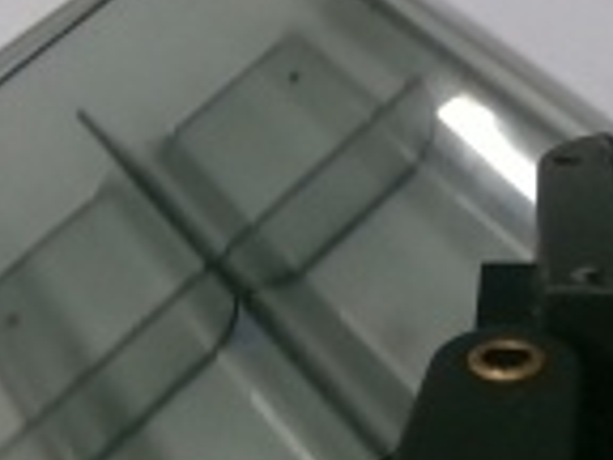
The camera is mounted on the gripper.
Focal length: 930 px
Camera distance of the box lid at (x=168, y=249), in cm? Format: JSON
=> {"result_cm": 24.3}
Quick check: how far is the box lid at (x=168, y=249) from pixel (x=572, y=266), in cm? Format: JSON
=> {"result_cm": 17.5}
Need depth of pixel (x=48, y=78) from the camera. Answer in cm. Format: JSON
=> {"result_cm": 28.7}
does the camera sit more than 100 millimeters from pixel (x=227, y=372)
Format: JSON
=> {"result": true}
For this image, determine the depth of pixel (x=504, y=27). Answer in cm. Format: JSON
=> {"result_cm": 23.5}
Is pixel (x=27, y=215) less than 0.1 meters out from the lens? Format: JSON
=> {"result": false}
